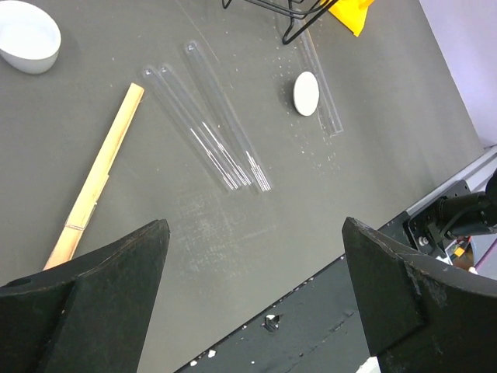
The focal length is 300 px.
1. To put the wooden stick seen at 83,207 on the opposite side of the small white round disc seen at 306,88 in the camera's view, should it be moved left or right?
Right.
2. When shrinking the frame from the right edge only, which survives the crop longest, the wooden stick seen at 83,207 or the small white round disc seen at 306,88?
The wooden stick.
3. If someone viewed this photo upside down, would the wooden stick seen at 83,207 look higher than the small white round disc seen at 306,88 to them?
Yes.
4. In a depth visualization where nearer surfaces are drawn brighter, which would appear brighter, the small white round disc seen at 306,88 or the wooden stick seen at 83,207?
The wooden stick.
